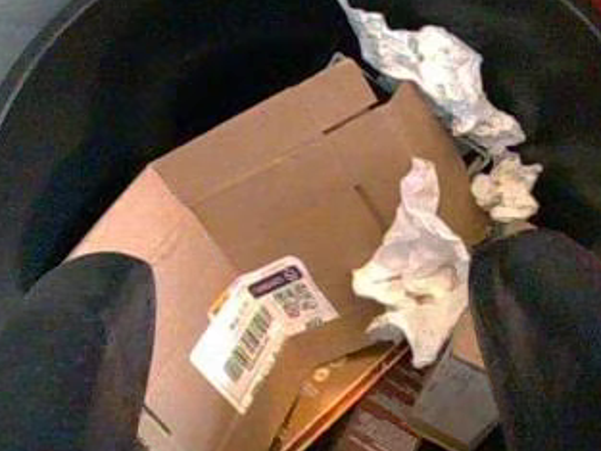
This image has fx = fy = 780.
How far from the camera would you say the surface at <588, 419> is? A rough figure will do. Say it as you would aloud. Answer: Seven centimetres
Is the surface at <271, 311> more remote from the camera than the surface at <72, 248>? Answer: Yes
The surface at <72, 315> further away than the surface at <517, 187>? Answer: No
